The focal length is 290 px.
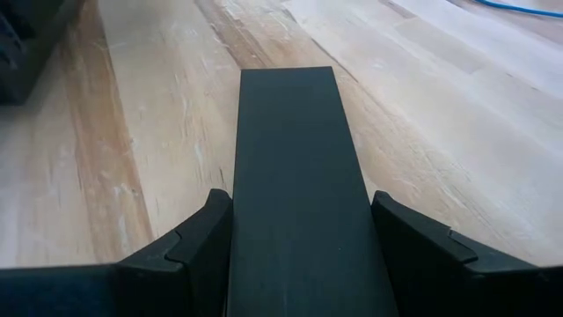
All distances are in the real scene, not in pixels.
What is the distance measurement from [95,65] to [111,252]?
0.111 meters

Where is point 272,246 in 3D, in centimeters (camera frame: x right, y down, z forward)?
(-0.3, 2.6, 8.6)

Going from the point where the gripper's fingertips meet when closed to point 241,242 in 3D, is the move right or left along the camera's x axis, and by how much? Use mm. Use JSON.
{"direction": "left", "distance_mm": 23}

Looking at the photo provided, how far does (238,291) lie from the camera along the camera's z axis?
77 mm

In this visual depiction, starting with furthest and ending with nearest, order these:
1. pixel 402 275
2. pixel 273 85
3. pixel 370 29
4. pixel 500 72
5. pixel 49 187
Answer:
1. pixel 370 29
2. pixel 500 72
3. pixel 273 85
4. pixel 49 187
5. pixel 402 275

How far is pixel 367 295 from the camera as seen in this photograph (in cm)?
7.8

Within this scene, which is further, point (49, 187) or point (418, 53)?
point (418, 53)

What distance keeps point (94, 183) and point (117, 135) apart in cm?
2.5

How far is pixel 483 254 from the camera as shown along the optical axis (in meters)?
0.064

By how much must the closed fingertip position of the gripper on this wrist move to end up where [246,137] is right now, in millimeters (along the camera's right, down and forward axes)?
(-24, -27, 5)

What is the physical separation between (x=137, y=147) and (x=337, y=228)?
0.287 ft

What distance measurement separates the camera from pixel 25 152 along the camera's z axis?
0.116 m

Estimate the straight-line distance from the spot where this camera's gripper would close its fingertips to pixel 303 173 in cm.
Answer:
1.5

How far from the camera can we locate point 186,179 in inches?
4.35

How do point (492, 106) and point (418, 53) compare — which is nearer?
point (492, 106)

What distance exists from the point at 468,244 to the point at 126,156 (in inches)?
4.76

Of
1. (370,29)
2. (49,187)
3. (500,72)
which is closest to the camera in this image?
(49,187)

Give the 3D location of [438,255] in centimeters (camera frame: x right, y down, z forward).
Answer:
(3.7, 2.2, 6.6)

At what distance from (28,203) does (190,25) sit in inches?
5.30

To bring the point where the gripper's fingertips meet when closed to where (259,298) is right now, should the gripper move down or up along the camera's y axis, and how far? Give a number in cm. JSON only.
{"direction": "down", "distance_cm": 1.9}

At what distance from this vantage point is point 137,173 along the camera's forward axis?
111 millimetres

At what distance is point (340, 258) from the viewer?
8.4 centimetres

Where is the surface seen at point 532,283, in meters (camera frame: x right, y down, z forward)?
(0.040, 0.020, 0.045)

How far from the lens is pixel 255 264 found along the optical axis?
8.2 centimetres

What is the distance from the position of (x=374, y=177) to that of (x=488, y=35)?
157 millimetres

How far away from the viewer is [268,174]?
10.3 cm
